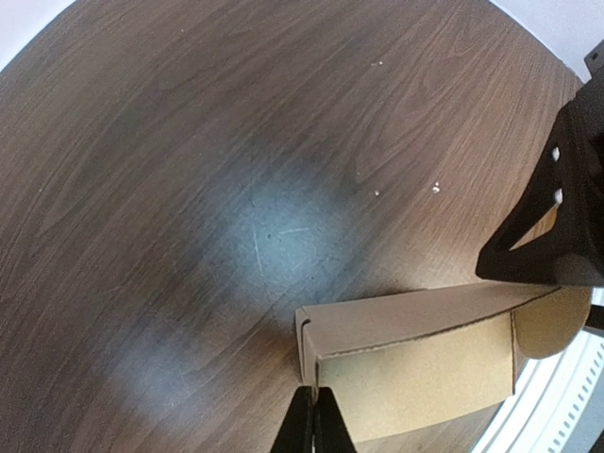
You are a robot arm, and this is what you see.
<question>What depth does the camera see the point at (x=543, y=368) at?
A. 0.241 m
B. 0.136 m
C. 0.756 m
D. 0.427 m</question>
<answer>A.</answer>
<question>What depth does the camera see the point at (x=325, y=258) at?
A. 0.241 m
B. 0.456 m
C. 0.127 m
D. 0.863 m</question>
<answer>A.</answer>
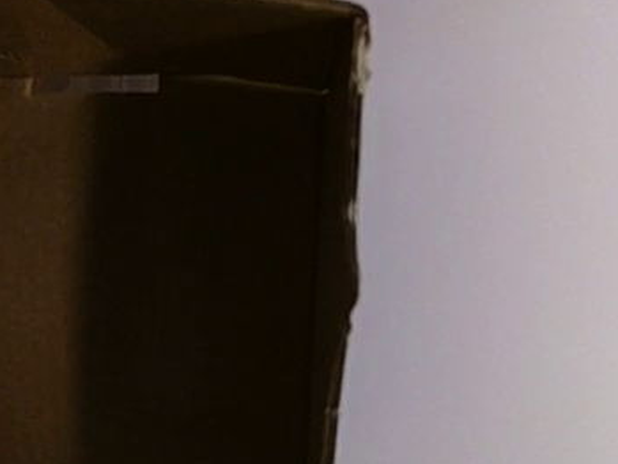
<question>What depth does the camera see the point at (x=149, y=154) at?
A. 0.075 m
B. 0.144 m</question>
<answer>B.</answer>
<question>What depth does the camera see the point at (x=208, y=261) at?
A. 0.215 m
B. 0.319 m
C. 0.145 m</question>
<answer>C.</answer>
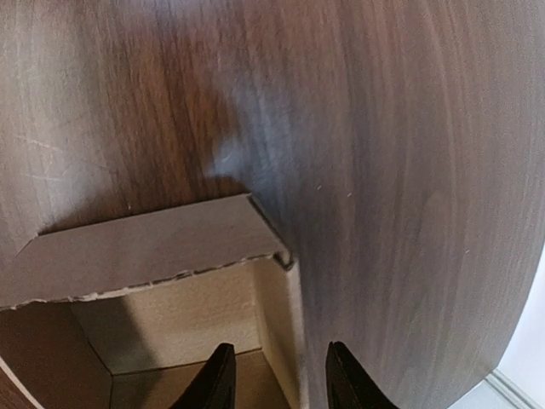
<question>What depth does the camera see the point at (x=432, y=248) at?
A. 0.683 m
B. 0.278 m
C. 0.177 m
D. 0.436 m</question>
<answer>C.</answer>
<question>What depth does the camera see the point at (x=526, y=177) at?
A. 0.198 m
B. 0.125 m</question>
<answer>A.</answer>
